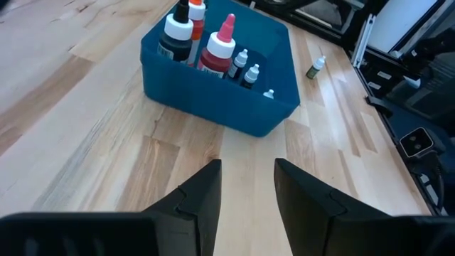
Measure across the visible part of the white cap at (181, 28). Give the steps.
Actual size ≈ 2.7 cm
Opposite edges: (165, 24), (192, 31)
Size in the image = √((192 - 165)² + (31 - 24)²) = 28 px
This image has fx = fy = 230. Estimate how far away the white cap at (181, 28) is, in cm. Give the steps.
Depth = focal length × actual size / size in the image = 230 × 2.7 / 28 = 22.2 cm
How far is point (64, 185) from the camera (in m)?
0.186
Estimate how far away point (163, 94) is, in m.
0.272
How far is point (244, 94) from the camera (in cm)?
25.5
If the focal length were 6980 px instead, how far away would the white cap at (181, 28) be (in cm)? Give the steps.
Depth = focal length × actual size / size in the image = 6980 × 2.7 / 28 = 673.1 cm
